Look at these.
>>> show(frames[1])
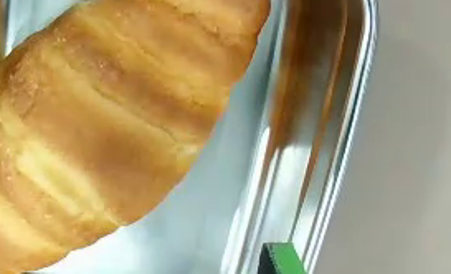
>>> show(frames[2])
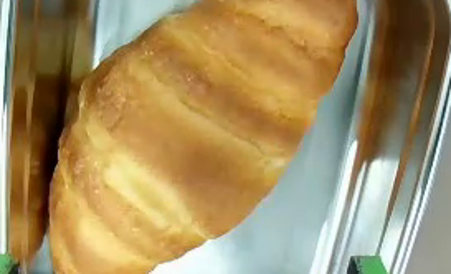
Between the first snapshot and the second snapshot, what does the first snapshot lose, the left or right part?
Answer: left
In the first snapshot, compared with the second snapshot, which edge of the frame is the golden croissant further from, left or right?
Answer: right
